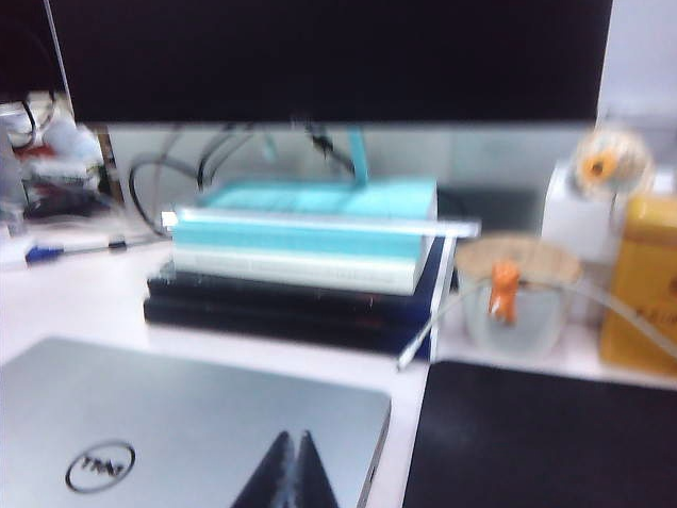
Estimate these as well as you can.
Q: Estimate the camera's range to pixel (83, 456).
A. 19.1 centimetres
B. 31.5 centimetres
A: B
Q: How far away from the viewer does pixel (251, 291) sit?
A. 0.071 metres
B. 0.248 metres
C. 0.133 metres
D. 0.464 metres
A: D
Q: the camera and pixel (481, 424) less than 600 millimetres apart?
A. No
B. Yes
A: B
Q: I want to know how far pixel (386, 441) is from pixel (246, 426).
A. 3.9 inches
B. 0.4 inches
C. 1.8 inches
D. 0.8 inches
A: A
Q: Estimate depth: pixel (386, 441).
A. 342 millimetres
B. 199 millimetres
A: A
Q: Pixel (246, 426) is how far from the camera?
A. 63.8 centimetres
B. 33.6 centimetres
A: B
